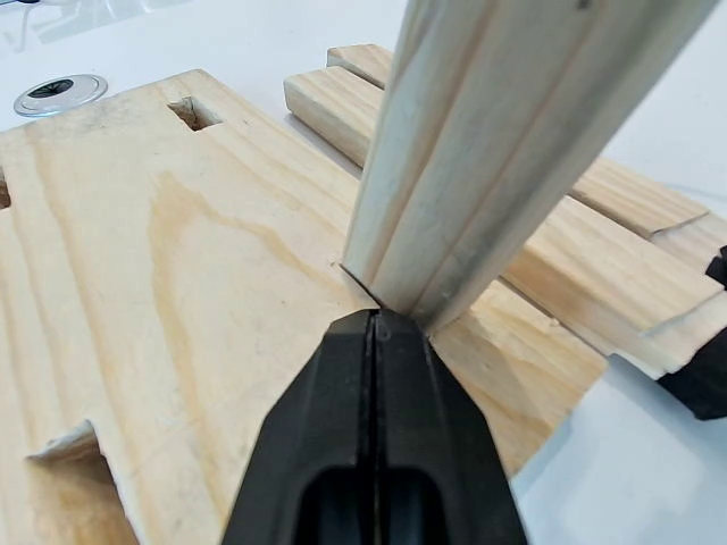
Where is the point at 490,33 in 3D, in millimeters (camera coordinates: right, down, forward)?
(18, -40, 53)

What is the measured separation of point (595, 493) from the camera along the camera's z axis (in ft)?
0.325

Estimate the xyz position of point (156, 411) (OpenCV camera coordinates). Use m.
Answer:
(-0.052, 0.027, 0.083)

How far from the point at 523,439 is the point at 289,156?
131 mm

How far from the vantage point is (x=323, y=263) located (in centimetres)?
10.9

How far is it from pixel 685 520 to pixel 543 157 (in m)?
0.109

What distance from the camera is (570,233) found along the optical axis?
0.126 metres

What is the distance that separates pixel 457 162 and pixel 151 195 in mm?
113

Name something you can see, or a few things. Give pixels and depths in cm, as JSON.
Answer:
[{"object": "seat board", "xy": [172, 285], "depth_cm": 10.1}]

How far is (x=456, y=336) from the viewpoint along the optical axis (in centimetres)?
9.8

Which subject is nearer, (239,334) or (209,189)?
(239,334)

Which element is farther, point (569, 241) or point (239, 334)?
point (569, 241)

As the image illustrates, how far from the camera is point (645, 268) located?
0.383ft

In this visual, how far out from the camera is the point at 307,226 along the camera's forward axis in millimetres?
118

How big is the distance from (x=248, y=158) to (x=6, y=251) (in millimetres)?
85

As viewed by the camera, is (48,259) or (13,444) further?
(48,259)

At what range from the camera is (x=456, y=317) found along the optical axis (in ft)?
0.325

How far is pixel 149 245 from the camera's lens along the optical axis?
0.110 metres
